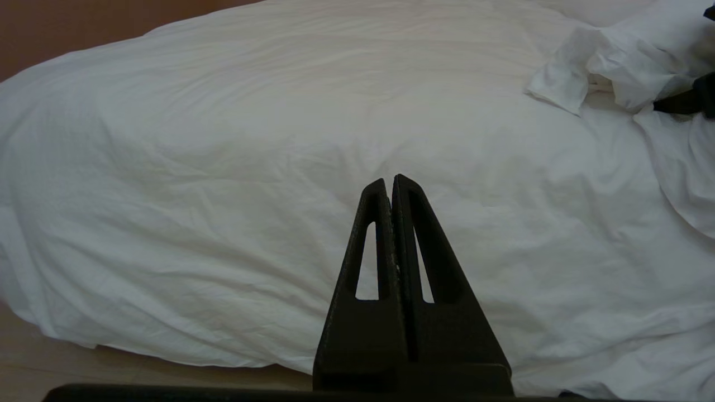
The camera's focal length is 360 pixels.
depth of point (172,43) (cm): 79.2
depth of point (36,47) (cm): 140.8
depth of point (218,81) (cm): 60.2
